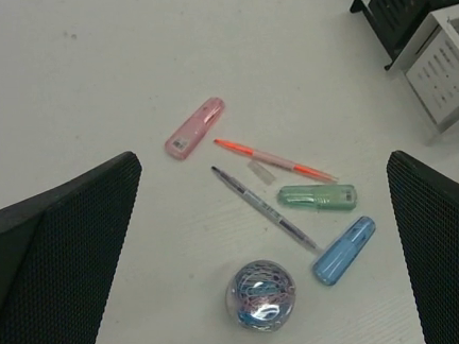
Picture the gripper moving 14 centimeters forward the way it points: would its fingertips end up short of the orange pen at 259,156? Return a boolean.

True

Could you work out how the orange pen at 259,156 must move to reach the blue-and-white pen at 271,215, in terms of the camera's left/right, up/down and forward/back? Answer in cm.

1.4 centimeters right, 5.8 centimeters down and 2.8 centimeters back

